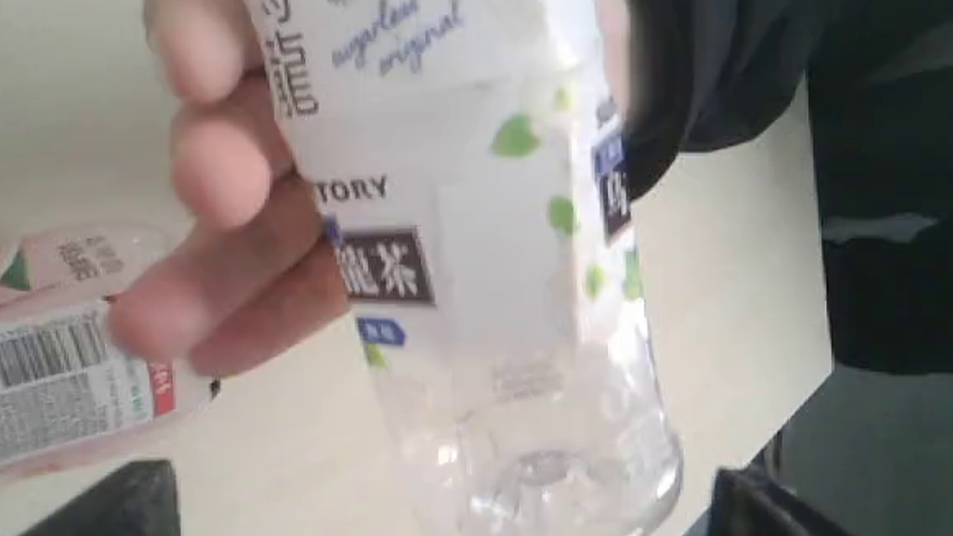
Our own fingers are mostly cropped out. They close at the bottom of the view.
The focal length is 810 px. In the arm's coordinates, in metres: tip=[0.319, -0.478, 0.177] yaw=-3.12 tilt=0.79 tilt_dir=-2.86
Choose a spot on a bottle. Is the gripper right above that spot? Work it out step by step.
Bottle: at (30, 388)
Spot straight below the gripper: (114, 371)
Offset right in the image ≈ -0.019 m
Offset up in the image ≈ -0.002 m
Image right, in the arm's axes = (cos(yaw), sin(yaw)) = (cos(-3.12), sin(-3.12)) = (-1.000, -0.022)
Image up, in the arm's axes = (-sin(yaw), cos(yaw)) = (0.022, -1.000)
Move = offset right · image right + offset up · image up = -0.019 · (-1.000, -0.022) + (-0.002) · (0.022, -1.000) = (0.019, 0.002) m
New position = tip + move = (0.319, -0.478) + (0.019, 0.002) = (0.338, -0.476) m
Length of the move = √(0.019² + 0.002²) = 0.019 m
Lined up (within 0.02 m)? 0.019 < 0.02, so yes
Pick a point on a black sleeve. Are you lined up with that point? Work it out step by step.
Black sleeve: at (756, 5)
Spot straight below the gripper: (114, 371)
Offset right in the image ≈ 0.232 m
Offset up in the image ≈ 0.111 m
Image right, in the arm's axes = (cos(yaw), sin(yaw)) = (cos(-3.12), sin(-3.12)) = (-1.000, -0.022)
Image up, in the arm's axes = (-sin(yaw), cos(yaw)) = (0.022, -1.000)
Move = offset right · image right + offset up · image up = 0.232 · (-1.000, -0.022) + 0.111 · (0.022, -1.000) = (-0.230, -0.116) m
New position = tip + move = (0.319, -0.478) + (-0.230, -0.116) = (0.089, -0.594) m
Length of the move = √((-0.230)² + (-0.116)²) = 0.258 m
Lined up (within 0.02 m)? 0.258 ≥ 0.02, so no
